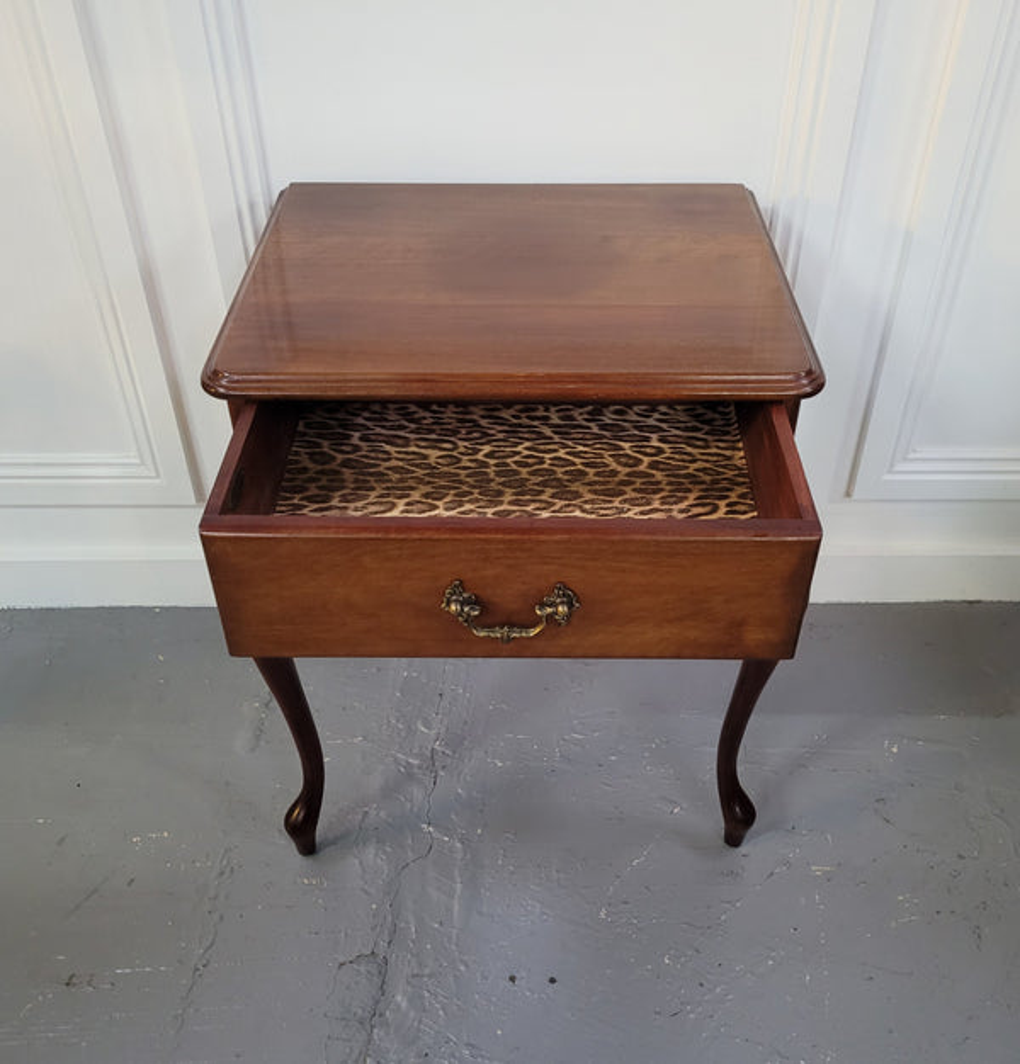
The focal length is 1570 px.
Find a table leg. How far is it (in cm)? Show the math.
Location: (305, 745)
Endpoints: (283, 658), (313, 852)
Size in pixels = sqrt((313 - 283)^2 + (852 - 658)^2) = 196 px
True size ≈ 19.1 cm
Distance = focal length * true size / size in pixels = 1570 * 19.1 / 196 = 153.0 cm
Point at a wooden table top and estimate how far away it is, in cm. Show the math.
Location: (514, 296)
Endpoints: (238, 296), (789, 296)
Size in pixels = 789 - 238 = 551 px
True size ≈ 48.6 cm
Distance = focal length * true size / size in pixels = 1570 * 48.6 / 551 = 138.5 cm
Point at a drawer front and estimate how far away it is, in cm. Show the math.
Location: (509, 568)
Endpoints: (213, 568), (810, 573)
Size in pixels = sqrt((810 - 213)^2 + (573 - 568)^2) = 597 px
True size ≈ 48.8 cm
Distance = focal length * true size / size in pixels = 1570 * 48.8 / 597 = 128.3 cm
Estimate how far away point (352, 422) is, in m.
1.505
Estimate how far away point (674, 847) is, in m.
1.628
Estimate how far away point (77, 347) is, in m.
1.718
